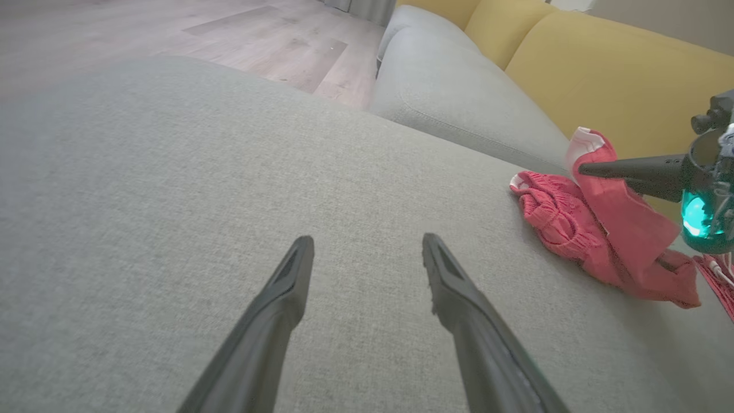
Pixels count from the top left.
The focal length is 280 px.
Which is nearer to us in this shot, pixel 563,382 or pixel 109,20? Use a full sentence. Of pixel 563,382 and pixel 109,20, the lower depth value goes to pixel 563,382.
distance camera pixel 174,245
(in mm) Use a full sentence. Pixel 174,245 sits 172 millimetres from the camera.
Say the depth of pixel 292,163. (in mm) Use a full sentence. Pixel 292,163 lies at roughly 257 millimetres from the camera.
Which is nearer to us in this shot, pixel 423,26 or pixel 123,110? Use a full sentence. Of pixel 423,26 and pixel 123,110, the one in front from the camera's view is pixel 123,110.
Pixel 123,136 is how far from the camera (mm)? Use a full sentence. The range from the camera to pixel 123,136 is 225 millimetres.
